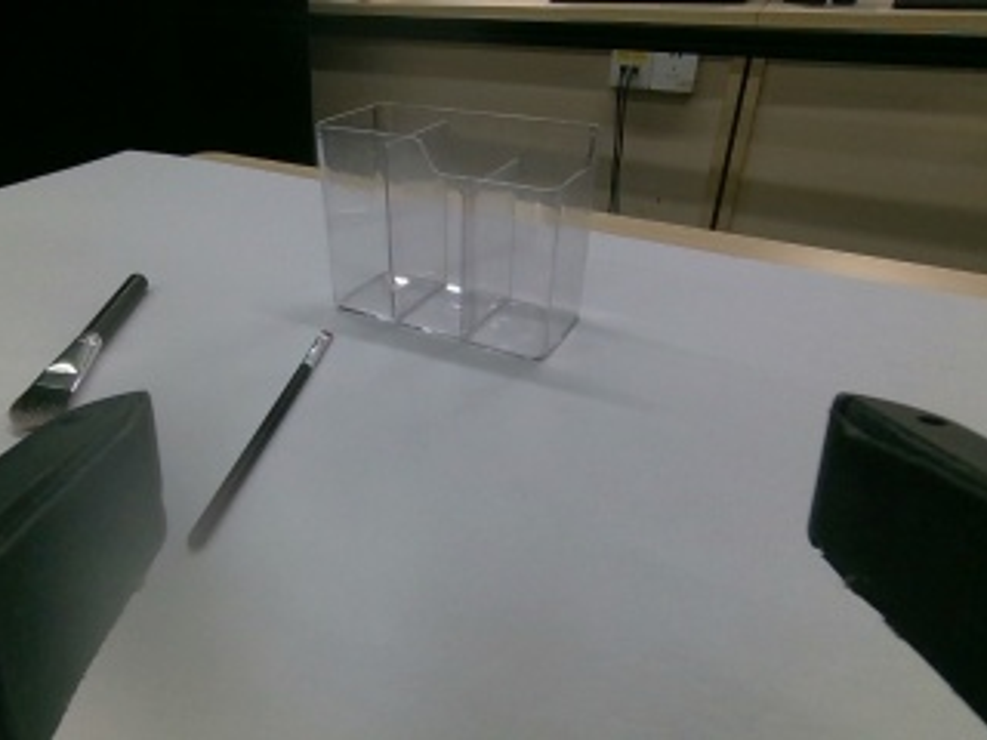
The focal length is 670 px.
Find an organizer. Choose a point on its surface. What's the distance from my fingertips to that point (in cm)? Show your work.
Where the fingertips would meet: at (477, 419), depth ~ 11.2 cm
Organizer: at (454, 186), depth ~ 29.7 cm
Ahead = object depth - fingertip depth = 29.7 - 11.2 = 18.5 cm
Right of the fingertips ~ 0.5 cm
Down from the fingertips ~ -9.0 cm
Distance = sqrt(ahead**2 + right**2 + down**2) = sqrt(18.5**2 + 0.5**2 + (-9.0)**2) = 20.6 cm
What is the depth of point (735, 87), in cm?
133.4
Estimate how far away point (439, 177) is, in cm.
29.9
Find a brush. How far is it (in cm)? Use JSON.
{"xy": [47, 399], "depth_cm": 29.1}
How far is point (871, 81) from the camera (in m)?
1.228
